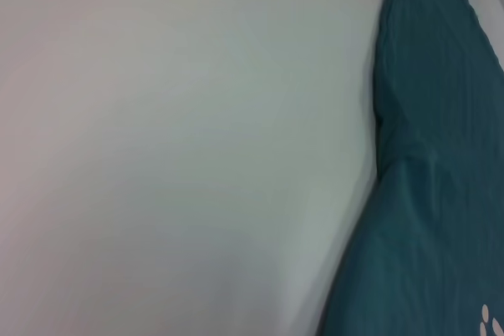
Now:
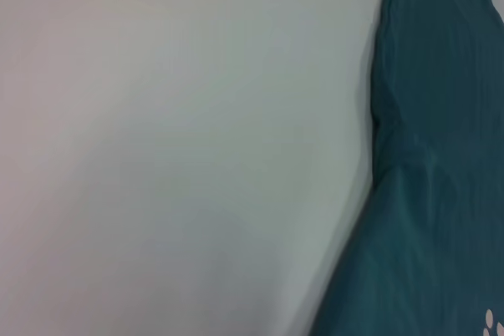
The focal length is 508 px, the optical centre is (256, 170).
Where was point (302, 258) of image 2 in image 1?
[318, 235]
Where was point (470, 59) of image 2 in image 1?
[460, 74]
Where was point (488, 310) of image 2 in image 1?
[484, 305]
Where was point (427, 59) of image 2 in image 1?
[422, 69]
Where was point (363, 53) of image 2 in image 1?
[365, 57]
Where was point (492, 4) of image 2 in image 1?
[479, 26]
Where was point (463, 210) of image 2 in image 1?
[459, 210]
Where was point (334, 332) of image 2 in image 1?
[349, 302]
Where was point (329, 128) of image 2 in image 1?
[338, 120]
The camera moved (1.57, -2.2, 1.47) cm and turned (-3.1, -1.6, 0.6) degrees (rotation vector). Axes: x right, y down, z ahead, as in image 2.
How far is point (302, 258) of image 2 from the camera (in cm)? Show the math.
Same point in image 1: (318, 235)
Lens distortion: small
Without the rotation = (318, 235) rotated by (3.1, 1.6, -0.6) degrees = (333, 207)
Shift in y = 207 - 258 = -51 px
Pixels from centre = 207 - 170 = 37 px
Depth = (focal length · move down - pixels from centre · move ahead) / shift = (508 · (-2.2) - 37 · 1.47) / (-51) = (-1117.6 - 54.39) / (-51) = -1171.99 / (-51) = 23.0 cm
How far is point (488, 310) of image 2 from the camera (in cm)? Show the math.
Same point in image 1: (484, 305)
Lens distortion: small
Without the rotation = (484, 305) rotated by (3.1, 1.6, -0.6) degrees = (499, 275)
Shift in y = 275 - 310 = -35 px
Pixels from centre = 275 - 170 = 105 px
Depth = (focal length · move down - pixels from centre · move ahead) / shift = (508 · (-2.2) - 105 · 1.47) / (-35) = (-1117.6 - 154.35) / (-35) = -1271.95 / (-35) = 36.3 cm
